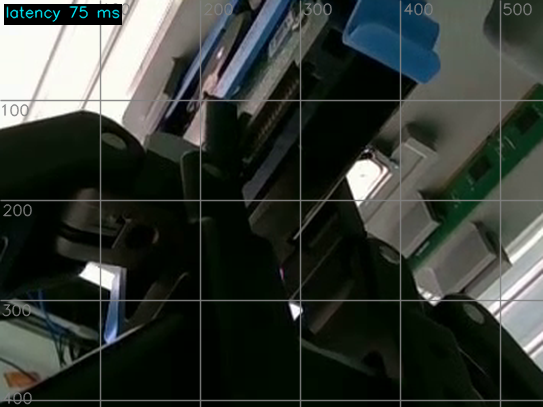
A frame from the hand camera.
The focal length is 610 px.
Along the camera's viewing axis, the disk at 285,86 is 135 millimetres out.
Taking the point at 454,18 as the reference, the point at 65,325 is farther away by 894 millimetres.
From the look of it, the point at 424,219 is 298 millimetres from the camera.
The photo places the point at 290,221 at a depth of 137 millimetres.
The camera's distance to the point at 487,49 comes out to 271 millimetres.
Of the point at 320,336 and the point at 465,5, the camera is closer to the point at 320,336.
